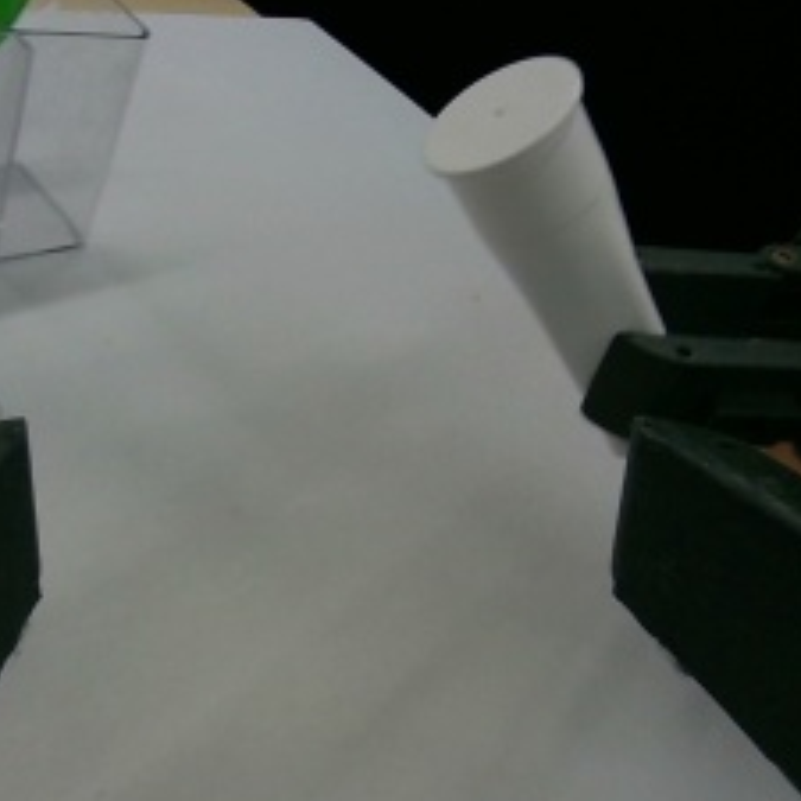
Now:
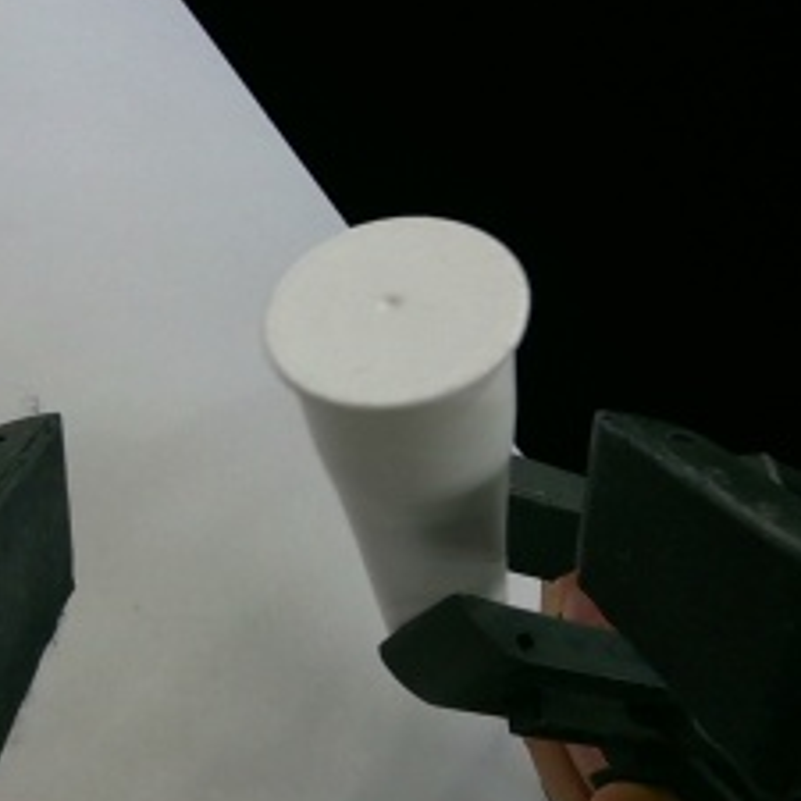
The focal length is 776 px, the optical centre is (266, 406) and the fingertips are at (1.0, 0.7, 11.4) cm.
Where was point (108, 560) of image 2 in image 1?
[342, 475]
